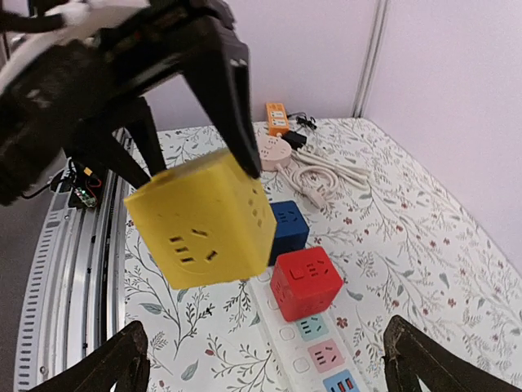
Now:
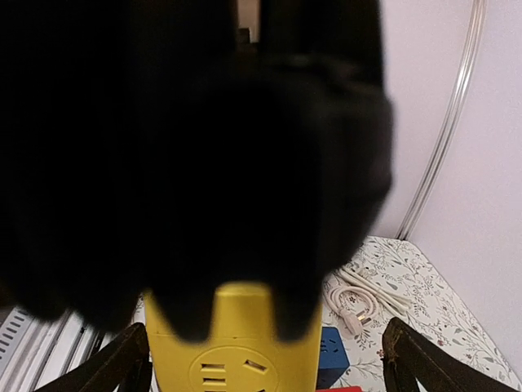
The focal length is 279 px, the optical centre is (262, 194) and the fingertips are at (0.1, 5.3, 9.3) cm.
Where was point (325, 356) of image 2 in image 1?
[286, 226]
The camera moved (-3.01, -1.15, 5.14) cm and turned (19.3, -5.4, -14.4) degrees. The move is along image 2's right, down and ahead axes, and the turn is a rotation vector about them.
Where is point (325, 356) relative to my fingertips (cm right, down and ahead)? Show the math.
Same point in image 1: (286, 226)
Lens distortion: too large to triangulate
Depth by eye ≈ 25.2 cm
Right of the camera ≈ 6.5 cm
Down from the camera ≈ 16.8 cm
From the fingertips = (right, down, depth) - fingertips = (6.5, 16.8, 25.2) - (0.1, 5.3, 9.3) = (6.4, 11.5, 15.9) cm
Would the fingertips close on that exact spot? no
